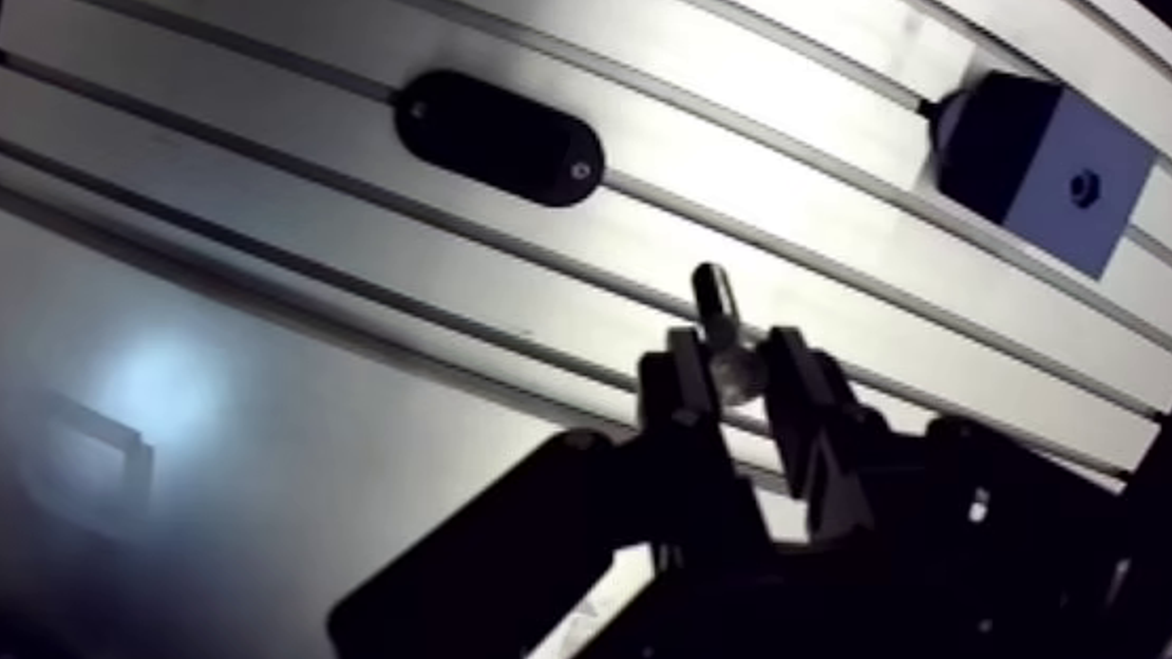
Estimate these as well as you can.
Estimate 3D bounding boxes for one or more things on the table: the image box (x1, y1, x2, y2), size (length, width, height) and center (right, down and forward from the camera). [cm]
1. black and grey box: [931, 72, 1155, 277]; [9.5, 7.4, 7.3]; [22.7, -8.3, 36.3] cm
2. black oval plate: [395, 70, 604, 207]; [10.2, 4.2, 2.4]; [-4.1, -9.0, 37.1] cm

